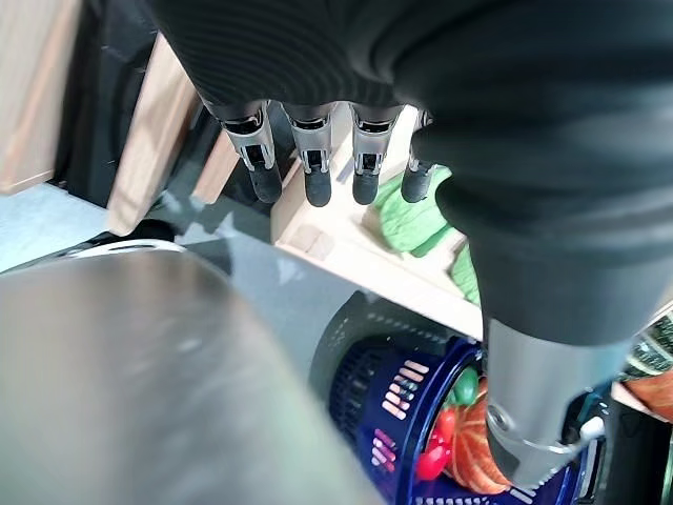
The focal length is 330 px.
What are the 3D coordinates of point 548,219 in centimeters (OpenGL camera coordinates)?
(3.7, 1.0, -6.0)

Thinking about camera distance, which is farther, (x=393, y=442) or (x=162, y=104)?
(x=393, y=442)

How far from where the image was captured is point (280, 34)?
0.066 metres

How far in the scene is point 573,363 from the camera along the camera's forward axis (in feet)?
0.289

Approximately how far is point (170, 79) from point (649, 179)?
9.27 inches

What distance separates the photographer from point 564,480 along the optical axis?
2.174 feet

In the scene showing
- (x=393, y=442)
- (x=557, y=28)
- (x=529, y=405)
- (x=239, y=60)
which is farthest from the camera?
(x=393, y=442)

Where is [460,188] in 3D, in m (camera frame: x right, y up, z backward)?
(0.023, 0.017, -0.066)

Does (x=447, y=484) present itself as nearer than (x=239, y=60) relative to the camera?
No

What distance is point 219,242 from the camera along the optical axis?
679 mm

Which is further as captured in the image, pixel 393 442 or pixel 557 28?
pixel 393 442

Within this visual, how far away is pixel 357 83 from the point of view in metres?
0.079

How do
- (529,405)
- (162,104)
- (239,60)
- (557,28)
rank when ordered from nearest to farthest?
(557,28), (239,60), (529,405), (162,104)

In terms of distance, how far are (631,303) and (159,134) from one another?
261mm

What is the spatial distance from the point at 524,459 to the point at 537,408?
0.034 metres

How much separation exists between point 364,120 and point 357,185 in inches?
1.59

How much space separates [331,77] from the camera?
0.077m

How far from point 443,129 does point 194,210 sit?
66.9cm

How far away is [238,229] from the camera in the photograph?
0.695 meters

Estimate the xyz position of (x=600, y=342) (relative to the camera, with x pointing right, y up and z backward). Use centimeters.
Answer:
(6.2, -1.7, -8.0)

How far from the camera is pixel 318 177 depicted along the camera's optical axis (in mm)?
163

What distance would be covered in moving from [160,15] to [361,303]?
77.4 cm

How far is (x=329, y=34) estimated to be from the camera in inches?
2.45
